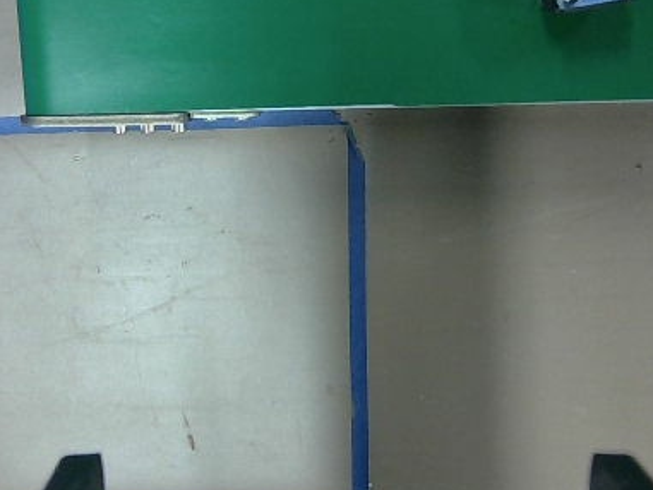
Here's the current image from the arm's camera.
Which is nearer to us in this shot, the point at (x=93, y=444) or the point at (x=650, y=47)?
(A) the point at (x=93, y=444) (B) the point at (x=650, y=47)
B
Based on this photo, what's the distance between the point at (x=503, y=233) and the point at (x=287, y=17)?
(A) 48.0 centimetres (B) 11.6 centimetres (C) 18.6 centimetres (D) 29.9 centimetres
C
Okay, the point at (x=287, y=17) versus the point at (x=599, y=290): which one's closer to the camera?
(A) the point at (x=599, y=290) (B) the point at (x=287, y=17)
B
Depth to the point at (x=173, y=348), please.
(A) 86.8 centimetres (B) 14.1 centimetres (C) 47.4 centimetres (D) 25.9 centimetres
C
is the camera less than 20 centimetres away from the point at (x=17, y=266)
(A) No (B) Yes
A
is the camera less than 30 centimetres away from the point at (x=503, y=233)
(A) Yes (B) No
B
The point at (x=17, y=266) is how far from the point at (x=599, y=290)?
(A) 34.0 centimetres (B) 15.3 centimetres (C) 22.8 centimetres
A
